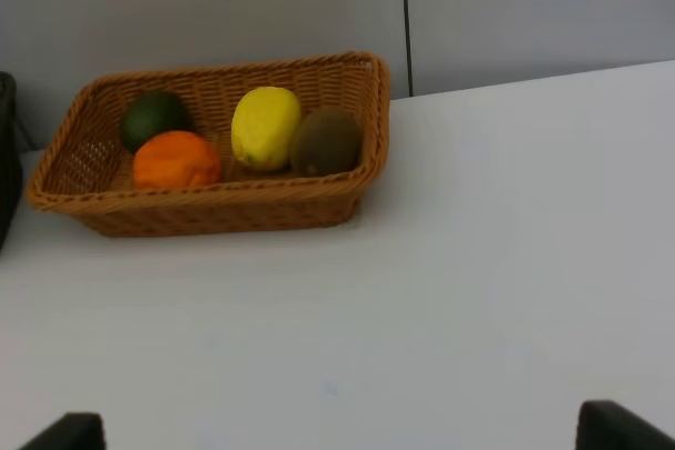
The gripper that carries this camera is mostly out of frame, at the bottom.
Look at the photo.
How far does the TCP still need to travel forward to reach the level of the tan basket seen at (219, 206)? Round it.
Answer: 0.38 metres
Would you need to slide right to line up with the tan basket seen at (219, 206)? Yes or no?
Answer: No
